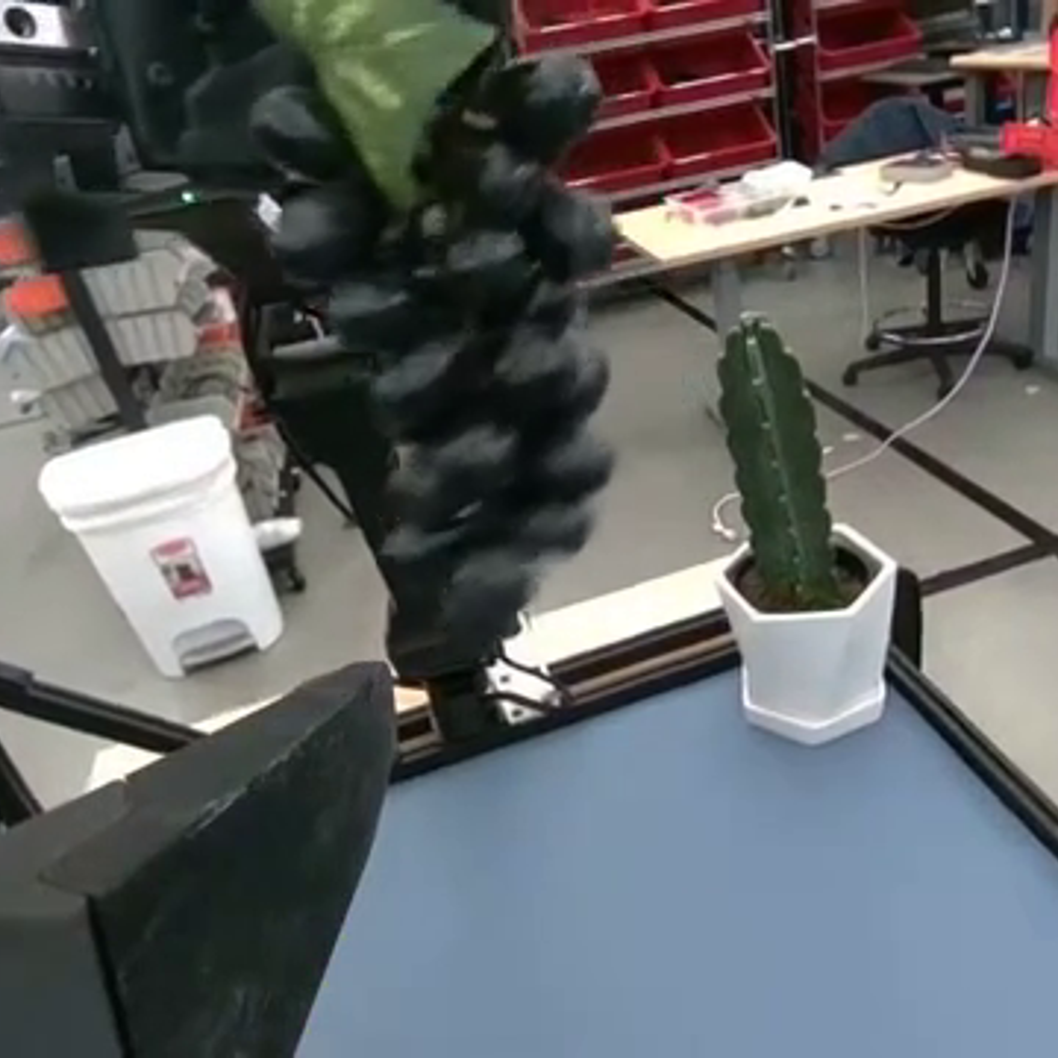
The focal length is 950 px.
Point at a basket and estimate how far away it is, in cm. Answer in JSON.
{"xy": [709, 69], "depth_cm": 466.7}
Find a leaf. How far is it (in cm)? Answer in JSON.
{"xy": [389, 48], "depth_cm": 18.2}
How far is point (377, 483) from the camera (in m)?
0.64
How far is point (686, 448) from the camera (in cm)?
338.2
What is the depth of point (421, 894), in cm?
72.2
